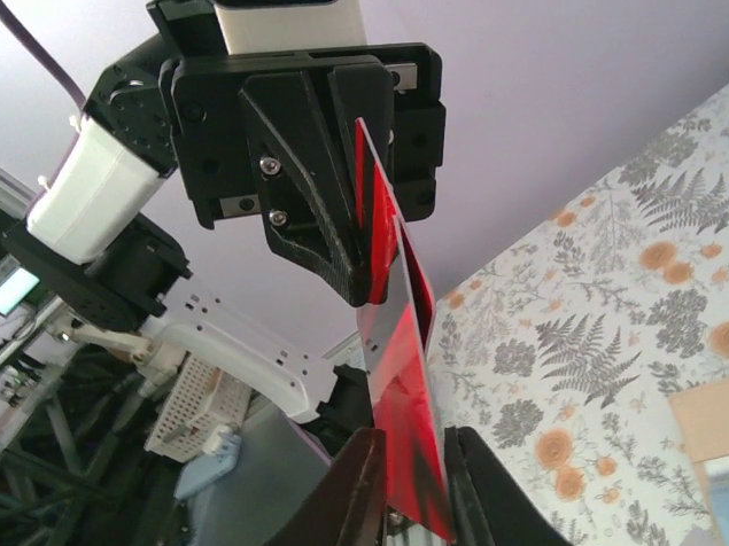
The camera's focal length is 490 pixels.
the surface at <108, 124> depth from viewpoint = 0.31 meters
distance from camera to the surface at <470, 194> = 0.77 meters
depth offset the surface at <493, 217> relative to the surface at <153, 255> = 0.31 meters
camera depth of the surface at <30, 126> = 0.71 meters
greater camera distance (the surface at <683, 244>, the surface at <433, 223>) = the surface at <433, 223>
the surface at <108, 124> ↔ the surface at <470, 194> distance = 0.56 meters
